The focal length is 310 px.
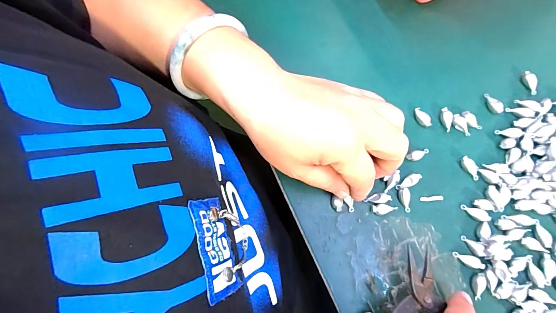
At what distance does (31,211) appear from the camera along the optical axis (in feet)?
0.366

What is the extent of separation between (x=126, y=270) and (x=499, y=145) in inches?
11.46

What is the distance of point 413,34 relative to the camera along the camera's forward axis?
0.288 m

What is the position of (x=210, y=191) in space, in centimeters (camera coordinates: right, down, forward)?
(-3.9, 2.1, 17.9)

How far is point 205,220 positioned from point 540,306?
25.6 centimetres

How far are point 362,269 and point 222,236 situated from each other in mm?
127

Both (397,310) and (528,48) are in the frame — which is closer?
(397,310)

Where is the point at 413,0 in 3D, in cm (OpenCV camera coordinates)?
(13.1, -15.0, 29.6)

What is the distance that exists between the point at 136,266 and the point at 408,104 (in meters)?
0.243

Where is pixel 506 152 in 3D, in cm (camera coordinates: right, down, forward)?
(19.3, -0.4, 26.0)

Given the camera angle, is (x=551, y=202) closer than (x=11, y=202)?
No

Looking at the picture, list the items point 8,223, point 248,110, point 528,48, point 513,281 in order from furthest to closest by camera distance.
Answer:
1. point 528,48
2. point 513,281
3. point 248,110
4. point 8,223

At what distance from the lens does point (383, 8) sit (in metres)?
0.299

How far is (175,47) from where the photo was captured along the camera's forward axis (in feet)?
0.684

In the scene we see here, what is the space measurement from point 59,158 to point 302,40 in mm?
234

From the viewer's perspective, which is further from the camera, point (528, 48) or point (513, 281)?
point (528, 48)

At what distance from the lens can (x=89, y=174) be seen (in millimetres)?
128

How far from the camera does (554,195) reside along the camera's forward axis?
24.3 cm

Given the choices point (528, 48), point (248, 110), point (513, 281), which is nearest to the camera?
point (248, 110)

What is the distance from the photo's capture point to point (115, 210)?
0.433 ft

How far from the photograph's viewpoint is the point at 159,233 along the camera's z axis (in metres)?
0.142

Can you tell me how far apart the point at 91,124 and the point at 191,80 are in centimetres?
9.3

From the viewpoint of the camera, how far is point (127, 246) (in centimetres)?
13.2
